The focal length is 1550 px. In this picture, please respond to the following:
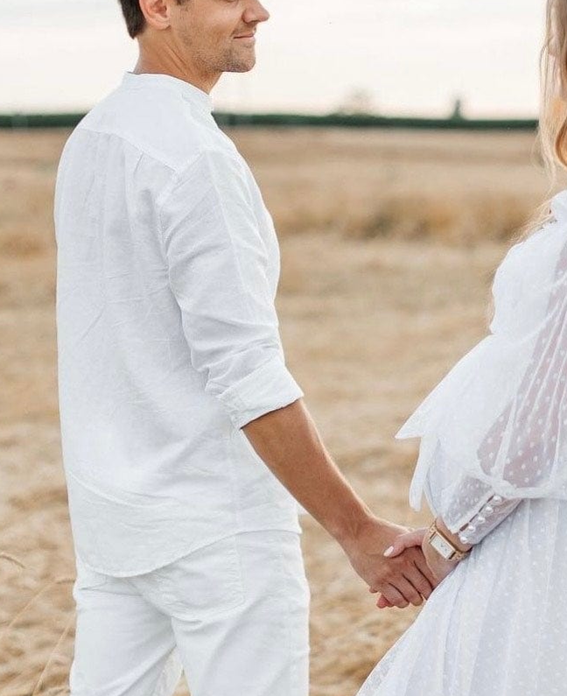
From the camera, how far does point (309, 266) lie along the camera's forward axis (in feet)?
57.3

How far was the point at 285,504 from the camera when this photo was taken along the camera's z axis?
7.77 ft

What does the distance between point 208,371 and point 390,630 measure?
88.6 inches

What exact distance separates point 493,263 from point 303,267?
2143 mm

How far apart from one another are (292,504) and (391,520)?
4021 millimetres

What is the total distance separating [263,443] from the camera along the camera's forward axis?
2274 mm

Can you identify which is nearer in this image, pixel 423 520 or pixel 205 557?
pixel 205 557

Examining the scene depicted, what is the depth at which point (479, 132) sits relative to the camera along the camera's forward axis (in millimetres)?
63517

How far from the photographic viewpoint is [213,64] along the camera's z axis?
240 centimetres

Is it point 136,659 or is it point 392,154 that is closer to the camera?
point 136,659

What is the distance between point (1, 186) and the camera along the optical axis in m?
27.3

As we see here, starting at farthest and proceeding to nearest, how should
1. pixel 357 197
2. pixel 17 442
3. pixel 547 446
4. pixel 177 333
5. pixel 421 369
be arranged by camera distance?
pixel 357 197, pixel 421 369, pixel 17 442, pixel 177 333, pixel 547 446

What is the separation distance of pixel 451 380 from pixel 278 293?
532 inches

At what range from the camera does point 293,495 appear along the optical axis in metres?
2.31

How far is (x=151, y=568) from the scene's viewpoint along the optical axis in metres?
2.33

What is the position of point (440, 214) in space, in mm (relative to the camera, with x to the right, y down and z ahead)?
(2123, -1806, 20914)

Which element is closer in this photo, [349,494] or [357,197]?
[349,494]

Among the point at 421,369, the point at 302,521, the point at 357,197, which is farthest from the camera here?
the point at 357,197

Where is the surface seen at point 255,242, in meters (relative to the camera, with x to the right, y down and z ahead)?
(-0.04, -0.16, 2.30)

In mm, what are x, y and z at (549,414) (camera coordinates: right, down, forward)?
(341, 85, 1969)

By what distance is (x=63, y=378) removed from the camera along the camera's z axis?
243cm

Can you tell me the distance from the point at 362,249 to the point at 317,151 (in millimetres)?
30039

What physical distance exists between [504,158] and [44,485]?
142 ft
